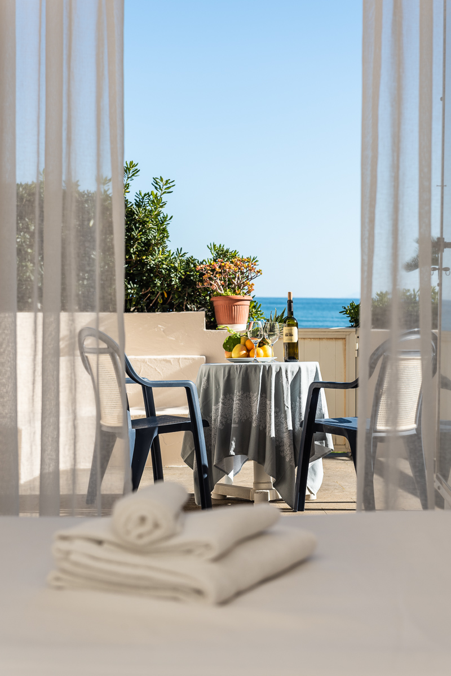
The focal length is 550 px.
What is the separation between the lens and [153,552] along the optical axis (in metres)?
0.67

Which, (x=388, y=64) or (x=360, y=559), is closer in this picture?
(x=360, y=559)

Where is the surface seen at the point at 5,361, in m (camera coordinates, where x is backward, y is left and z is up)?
(-1.92, 0.76, -0.08)

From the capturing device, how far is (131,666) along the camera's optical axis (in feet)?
1.70

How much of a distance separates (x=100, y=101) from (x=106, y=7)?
1.03 feet

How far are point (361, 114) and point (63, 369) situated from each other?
133 cm

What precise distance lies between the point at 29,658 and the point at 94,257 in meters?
1.52

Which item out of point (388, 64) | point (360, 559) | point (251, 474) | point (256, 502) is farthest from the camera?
point (251, 474)

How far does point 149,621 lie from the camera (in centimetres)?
60

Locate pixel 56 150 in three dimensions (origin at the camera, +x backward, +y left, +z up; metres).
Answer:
(-1.88, 0.58, 0.64)

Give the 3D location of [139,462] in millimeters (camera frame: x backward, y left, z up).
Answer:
(-2387, 371, -538)

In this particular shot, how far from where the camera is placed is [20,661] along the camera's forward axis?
0.53m

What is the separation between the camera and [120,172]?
189 centimetres

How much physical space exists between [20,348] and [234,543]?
4.78 feet

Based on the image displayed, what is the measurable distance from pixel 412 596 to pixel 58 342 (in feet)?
4.88

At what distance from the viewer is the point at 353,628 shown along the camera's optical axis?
0.59 meters

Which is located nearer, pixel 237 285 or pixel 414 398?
pixel 414 398

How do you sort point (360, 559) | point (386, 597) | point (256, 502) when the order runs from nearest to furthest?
point (386, 597) → point (360, 559) → point (256, 502)

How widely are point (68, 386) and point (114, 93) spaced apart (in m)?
1.00

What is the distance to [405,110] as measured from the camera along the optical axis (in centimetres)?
181

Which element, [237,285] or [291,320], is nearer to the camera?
[291,320]

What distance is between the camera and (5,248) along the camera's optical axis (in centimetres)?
192

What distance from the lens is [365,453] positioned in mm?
1898
